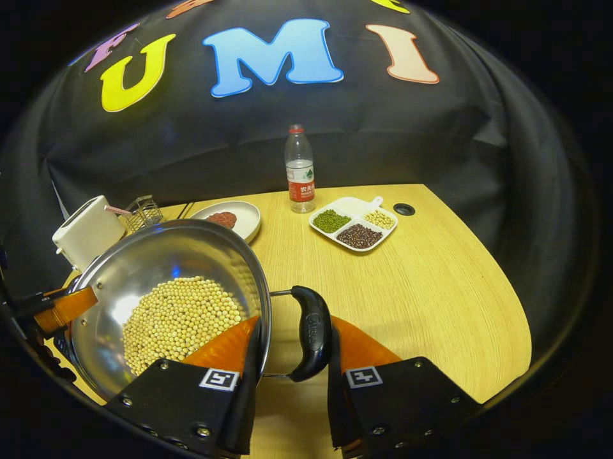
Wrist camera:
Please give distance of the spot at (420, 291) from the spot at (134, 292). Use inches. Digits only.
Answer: 16.4
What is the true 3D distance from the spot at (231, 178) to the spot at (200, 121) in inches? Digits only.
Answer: 8.7
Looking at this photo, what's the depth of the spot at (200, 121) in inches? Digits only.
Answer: 17.2
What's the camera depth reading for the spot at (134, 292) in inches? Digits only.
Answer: 7.4
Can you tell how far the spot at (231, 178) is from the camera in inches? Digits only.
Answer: 22.2
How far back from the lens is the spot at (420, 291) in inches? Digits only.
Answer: 10.8
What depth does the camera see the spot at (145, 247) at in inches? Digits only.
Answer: 8.1
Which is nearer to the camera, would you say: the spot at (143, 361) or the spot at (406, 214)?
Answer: spot at (143, 361)
